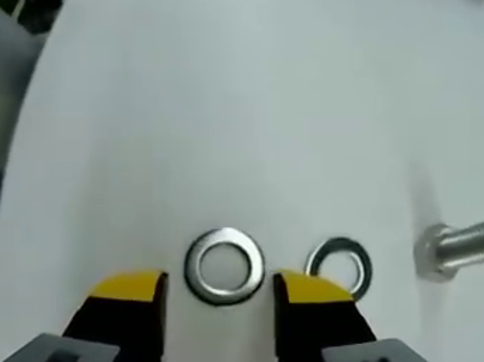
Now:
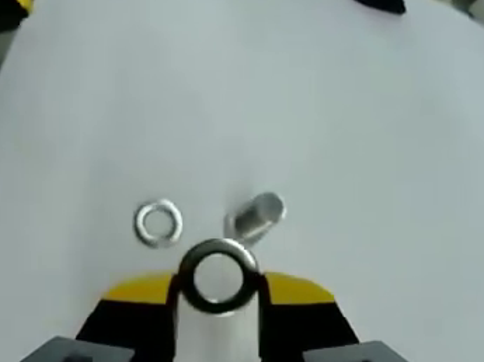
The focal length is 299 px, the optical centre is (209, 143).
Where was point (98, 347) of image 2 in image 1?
on the gripper
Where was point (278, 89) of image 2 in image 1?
[423, 76]
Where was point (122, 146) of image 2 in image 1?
[258, 162]
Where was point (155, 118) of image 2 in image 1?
[297, 117]
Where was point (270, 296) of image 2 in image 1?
on the gripper
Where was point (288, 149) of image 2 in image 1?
[451, 152]
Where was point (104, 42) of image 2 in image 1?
[193, 14]
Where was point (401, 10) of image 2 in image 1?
out of view
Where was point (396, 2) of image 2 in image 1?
out of view
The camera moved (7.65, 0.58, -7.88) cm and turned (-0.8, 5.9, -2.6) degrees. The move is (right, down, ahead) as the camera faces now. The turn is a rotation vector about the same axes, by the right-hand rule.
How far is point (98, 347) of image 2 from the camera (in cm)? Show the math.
Match in image 1: it moves with the camera, so can't triangulate
Depth ~ 5.4 cm
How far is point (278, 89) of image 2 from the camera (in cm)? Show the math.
Match in image 1: (423, 76)
Lens distortion: too large to triangulate
Depth ~ 26.7 cm
